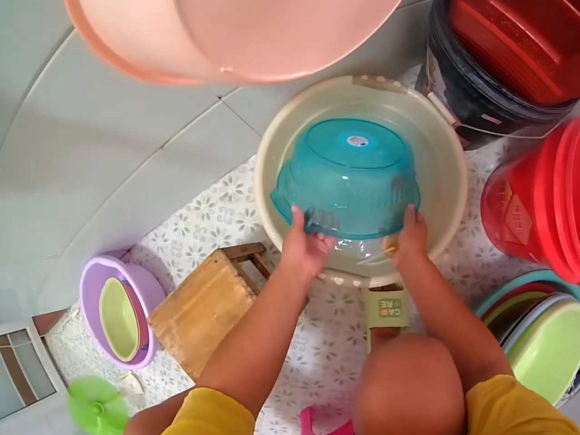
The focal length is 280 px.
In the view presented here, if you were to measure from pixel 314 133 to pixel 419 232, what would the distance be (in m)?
0.26

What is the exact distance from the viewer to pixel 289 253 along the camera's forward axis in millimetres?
409

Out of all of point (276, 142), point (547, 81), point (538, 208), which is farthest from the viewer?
point (276, 142)

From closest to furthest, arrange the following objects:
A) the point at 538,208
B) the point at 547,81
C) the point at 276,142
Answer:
the point at 547,81
the point at 538,208
the point at 276,142

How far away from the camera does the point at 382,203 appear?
1.821 ft

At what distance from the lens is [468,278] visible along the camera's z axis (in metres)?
0.61

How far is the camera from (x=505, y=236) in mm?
488

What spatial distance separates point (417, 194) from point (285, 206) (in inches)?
10.55

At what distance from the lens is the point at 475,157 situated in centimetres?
62.4

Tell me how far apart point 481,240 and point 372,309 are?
35.1 centimetres

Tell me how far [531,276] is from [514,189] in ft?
0.66

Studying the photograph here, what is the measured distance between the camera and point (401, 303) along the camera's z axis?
59.0 cm

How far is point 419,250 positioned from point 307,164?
0.802 ft

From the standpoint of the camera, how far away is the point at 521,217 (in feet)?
1.31

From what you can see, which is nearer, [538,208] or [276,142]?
[538,208]

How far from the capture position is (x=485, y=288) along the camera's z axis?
59.3 centimetres

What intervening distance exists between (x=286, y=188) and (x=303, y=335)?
0.42m

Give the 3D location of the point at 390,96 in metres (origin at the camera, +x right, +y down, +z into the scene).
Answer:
(0.220, -0.276, 0.565)

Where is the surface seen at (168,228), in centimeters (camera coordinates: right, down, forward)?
(-38.3, 3.4, 82.1)

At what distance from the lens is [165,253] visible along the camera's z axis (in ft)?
2.71

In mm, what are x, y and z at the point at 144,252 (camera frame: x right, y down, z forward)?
(-492, 116, 844)
